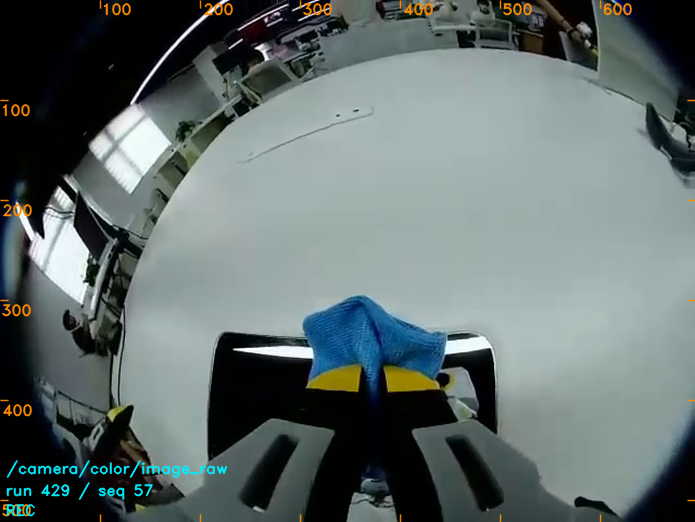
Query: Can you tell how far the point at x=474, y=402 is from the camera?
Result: 9.4 cm.
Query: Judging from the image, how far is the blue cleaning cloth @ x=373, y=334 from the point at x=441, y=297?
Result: 5.5 cm.
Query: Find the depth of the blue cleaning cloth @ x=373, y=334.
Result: 10.9 cm.
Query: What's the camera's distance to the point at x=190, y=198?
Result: 42.5 cm.
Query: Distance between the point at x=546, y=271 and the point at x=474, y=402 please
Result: 10.0 cm.
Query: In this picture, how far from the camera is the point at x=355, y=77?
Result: 48.0 cm.
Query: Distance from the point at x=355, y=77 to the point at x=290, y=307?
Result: 63.7 cm.
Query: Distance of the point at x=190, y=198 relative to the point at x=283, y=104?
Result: 40.0 cm.
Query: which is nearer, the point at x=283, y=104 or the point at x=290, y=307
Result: The point at x=290, y=307.
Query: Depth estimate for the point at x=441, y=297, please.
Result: 13.8 cm.
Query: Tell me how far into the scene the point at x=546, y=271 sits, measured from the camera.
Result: 11.8 cm.
